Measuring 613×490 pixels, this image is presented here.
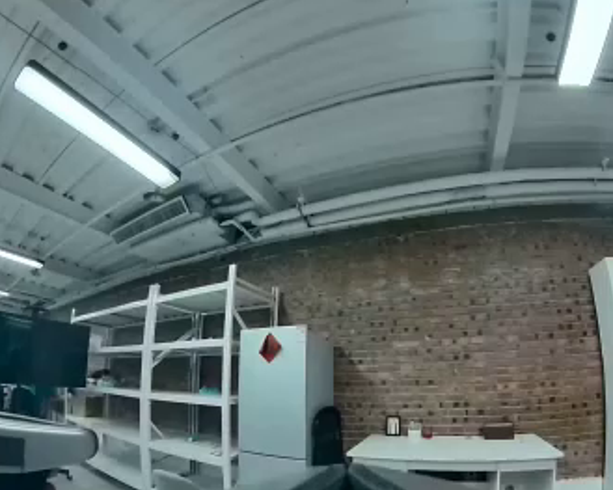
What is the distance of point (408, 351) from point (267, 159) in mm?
1891

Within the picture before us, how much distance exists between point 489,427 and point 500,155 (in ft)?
6.211

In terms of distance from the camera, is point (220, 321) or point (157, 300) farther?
point (220, 321)

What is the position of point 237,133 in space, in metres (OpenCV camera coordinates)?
(-0.508, -0.833, 2.132)

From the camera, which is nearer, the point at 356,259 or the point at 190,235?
the point at 356,259

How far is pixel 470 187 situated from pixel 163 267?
3.342m

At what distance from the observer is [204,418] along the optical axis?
2.340m

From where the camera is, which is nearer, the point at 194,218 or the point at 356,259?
the point at 356,259

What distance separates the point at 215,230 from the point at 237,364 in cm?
126.9

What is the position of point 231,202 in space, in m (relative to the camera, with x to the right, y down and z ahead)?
(-0.695, -0.413, 2.725)

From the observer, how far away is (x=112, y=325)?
3.421 meters

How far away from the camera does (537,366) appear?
1.418 meters

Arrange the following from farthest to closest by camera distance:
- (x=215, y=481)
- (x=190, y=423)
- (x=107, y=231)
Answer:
1. (x=107, y=231)
2. (x=190, y=423)
3. (x=215, y=481)

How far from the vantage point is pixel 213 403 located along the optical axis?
166.6 cm

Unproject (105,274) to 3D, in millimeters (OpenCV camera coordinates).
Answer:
(-3458, 321, 4442)

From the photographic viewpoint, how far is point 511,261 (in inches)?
71.79

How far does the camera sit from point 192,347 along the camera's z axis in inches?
76.56

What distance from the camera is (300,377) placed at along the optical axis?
60.67 inches

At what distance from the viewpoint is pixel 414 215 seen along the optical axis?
2342 millimetres

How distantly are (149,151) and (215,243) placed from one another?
1315mm

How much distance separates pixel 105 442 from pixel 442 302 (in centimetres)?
449.2

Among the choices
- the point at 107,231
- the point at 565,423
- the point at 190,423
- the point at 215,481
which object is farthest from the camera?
the point at 107,231

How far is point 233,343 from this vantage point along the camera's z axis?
186.0cm
